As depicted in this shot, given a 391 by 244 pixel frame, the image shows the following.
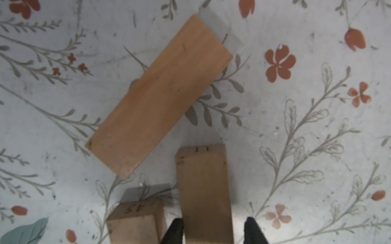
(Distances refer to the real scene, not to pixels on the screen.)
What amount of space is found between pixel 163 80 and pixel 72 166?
69 millimetres

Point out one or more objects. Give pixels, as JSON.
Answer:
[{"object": "tan block", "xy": [203, 185]}]

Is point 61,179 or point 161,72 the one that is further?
point 61,179

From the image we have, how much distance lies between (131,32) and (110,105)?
0.036 metres

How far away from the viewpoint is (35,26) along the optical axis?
99 millimetres

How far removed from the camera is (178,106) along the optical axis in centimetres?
8.8

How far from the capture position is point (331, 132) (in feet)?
0.312

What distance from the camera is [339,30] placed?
0.087 metres

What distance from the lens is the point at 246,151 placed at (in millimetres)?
100

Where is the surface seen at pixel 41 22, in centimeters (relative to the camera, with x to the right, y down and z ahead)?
(-7.3, -4.5, 9.8)

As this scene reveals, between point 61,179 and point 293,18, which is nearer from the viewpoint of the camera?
point 293,18

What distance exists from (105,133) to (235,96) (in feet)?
0.210

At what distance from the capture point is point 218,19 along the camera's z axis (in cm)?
9.1

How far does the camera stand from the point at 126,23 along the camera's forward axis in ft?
0.313

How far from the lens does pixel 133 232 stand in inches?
3.84

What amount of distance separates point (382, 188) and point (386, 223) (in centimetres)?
2.1

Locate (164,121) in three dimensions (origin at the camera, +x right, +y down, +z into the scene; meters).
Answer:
(-0.013, 0.000, 0.089)
